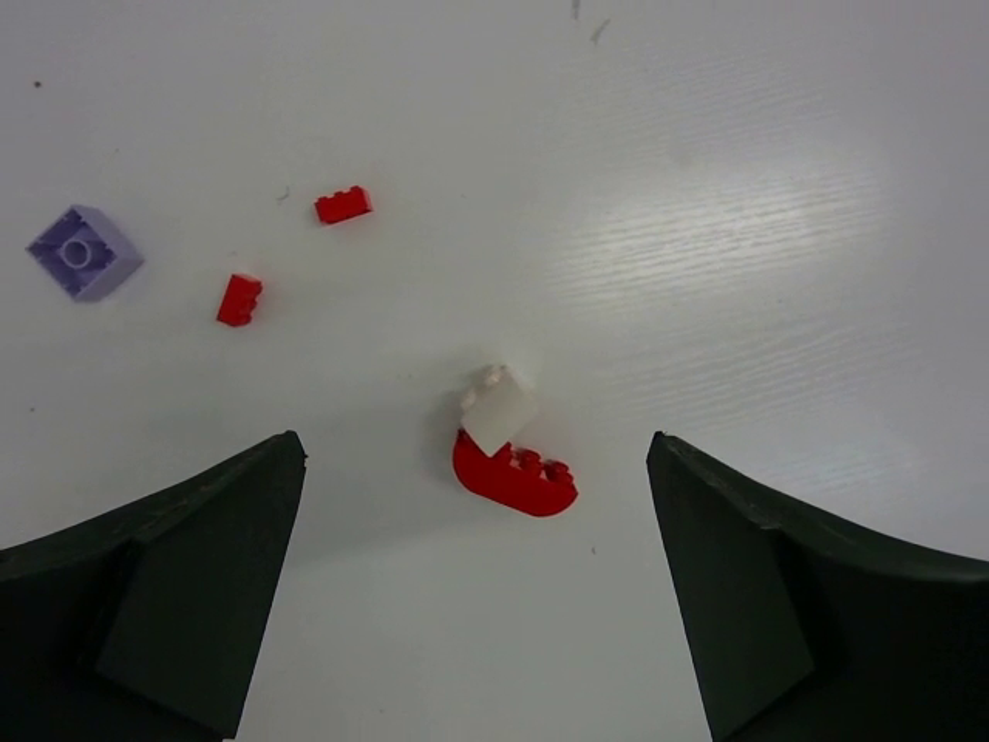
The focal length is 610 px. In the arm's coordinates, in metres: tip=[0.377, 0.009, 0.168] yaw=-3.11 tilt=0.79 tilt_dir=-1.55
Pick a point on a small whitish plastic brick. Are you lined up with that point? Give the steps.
Small whitish plastic brick: pixel (499, 408)
Where the gripper would land if lowered straight down: (483, 390)
Gap right in the image ~ 0.007 m
Gap up in the image ~ -0.007 m
Image right, in the arm's axes = (cos(yaw), sin(yaw)) = (cos(-3.11), sin(-3.11)) = (-1.000, -0.032)
Image up, in the arm's axes = (-sin(yaw), cos(yaw)) = (0.032, -1.000)
Move = gap right * image right + gap up * image up = 0.007 * (-1.000, -0.032) + (-0.007) * (0.032, -1.000) = (-0.007, 0.007) m
Target = tip + move = (0.377, 0.009) + (-0.007, 0.007) = (0.370, 0.016) m
Length of the move = sqrt((-0.007)**2 + 0.007**2) = 0.010 m
Lined up (within 0.02 m)? 0.010 < 0.02, so yes
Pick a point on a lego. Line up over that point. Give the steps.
Lego: pixel (84, 251)
Where the gripper would land if lowered straight down: (483, 390)
Gap right in the image ~ -0.182 m
Gap up in the image ~ 0.066 m
Image right, in the arm's axes = (cos(yaw), sin(yaw)) = (cos(-3.11), sin(-3.11)) = (-1.000, -0.032)
Image up, in the arm's axes = (-sin(yaw), cos(yaw)) = (0.032, -1.000)
Move = gap right * image right + gap up * image up = -0.182 * (-1.000, -0.032) + 0.066 * (0.032, -1.000) = (0.184, -0.060) m
Target = tip + move = (0.377, 0.009) + (0.184, -0.060) = (0.561, -0.051) m
Length of the move = sqrt(0.184**2 + (-0.060)**2) = 0.194 m
Lined up before the move (within 0.02 m)? 0.194 >= 0.02, so no
